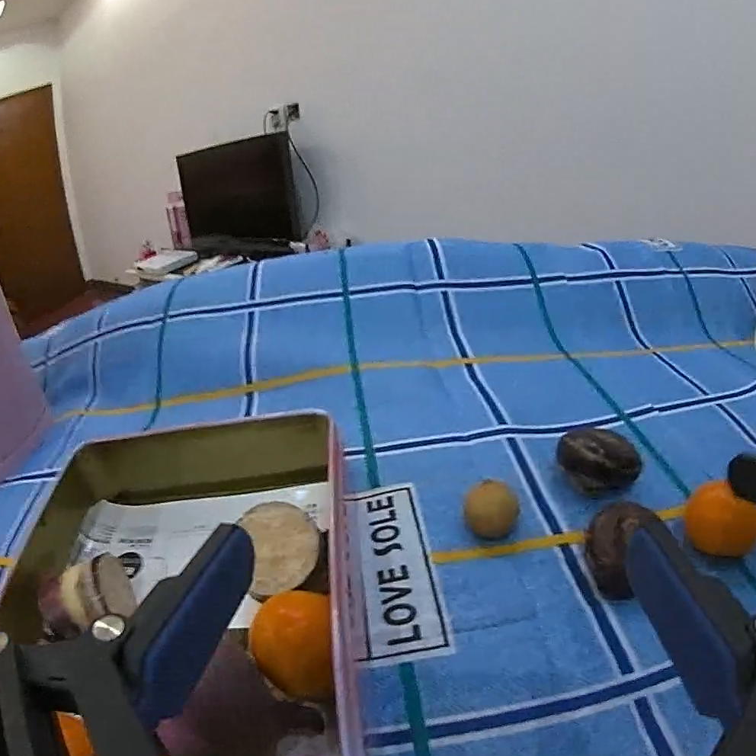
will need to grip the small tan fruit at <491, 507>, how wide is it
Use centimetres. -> about 2.5 centimetres
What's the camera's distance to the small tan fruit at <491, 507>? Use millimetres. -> about 198 millimetres
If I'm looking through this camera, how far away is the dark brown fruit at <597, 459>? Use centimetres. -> about 20.6 centimetres
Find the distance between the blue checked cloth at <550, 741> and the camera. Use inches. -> about 4.8 inches
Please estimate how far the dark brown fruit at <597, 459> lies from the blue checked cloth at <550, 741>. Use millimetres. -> about 126 millimetres
